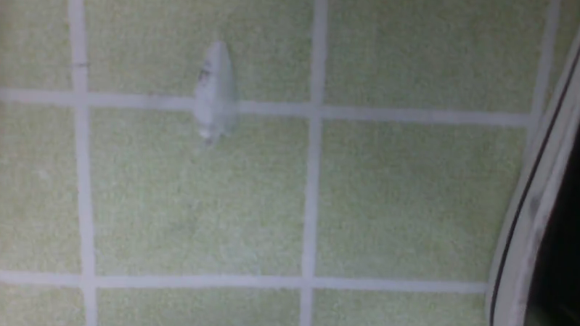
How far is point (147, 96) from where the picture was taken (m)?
0.148 m

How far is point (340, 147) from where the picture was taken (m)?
0.152 m

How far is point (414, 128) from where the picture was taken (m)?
0.152 m

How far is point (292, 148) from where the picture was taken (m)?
0.152 m

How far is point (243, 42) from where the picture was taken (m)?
0.146 m

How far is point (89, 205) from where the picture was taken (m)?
0.153 m

